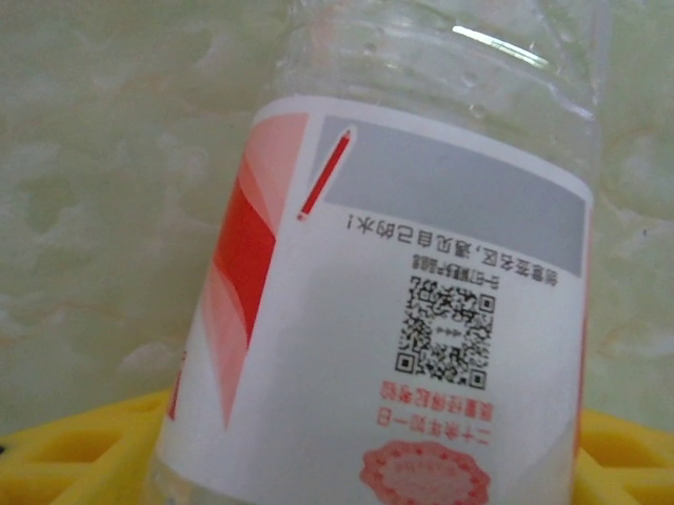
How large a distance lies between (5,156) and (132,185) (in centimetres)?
2.9

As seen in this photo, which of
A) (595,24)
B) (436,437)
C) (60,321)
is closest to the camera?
(436,437)

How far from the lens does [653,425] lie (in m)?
0.12

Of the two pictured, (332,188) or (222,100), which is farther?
(222,100)

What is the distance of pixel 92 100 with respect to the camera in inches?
4.16

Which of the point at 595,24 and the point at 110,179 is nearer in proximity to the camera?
the point at 110,179

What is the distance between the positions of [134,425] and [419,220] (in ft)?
0.19

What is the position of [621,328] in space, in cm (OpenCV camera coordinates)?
(8.9, 2.4, 12.8)

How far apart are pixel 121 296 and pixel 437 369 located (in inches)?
3.21

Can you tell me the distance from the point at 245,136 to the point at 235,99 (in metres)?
0.01

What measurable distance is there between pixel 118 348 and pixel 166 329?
0.01 m

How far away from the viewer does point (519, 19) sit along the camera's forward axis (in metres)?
0.14

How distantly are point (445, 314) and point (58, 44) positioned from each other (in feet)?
0.39

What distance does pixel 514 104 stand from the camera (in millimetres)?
126

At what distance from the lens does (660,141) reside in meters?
0.15

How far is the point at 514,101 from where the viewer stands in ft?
0.41

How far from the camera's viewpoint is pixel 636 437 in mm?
65

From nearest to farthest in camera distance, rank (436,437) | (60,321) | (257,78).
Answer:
(436,437), (60,321), (257,78)

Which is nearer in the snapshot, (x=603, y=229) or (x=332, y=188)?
(x=332, y=188)

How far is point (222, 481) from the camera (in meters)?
0.05

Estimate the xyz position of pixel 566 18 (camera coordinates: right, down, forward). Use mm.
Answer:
(83, -85, 148)

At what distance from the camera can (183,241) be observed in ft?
0.34

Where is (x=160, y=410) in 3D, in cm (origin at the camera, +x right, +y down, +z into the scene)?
(-3.1, 2.8, 7.2)
